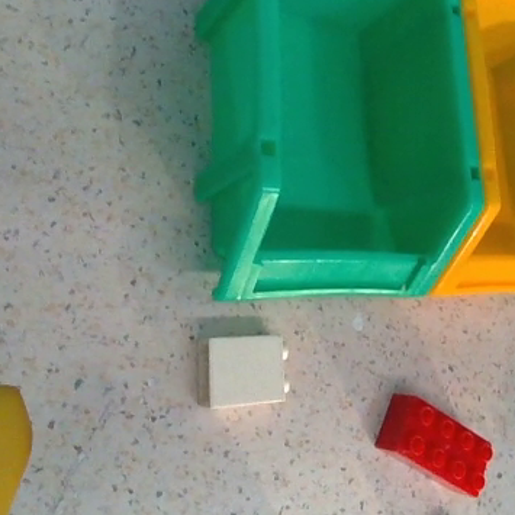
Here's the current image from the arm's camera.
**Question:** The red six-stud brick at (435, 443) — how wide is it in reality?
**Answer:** Approximately 0.032 meters.

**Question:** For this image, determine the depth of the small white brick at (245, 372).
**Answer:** Approximately 0.265 meters.

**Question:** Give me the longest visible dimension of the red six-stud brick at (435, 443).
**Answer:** Approximately 0.066 meters.

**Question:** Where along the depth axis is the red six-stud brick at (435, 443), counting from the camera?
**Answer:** Approximately 0.304 meters.

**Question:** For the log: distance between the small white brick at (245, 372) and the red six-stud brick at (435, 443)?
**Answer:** Approximately 0.117 meters.

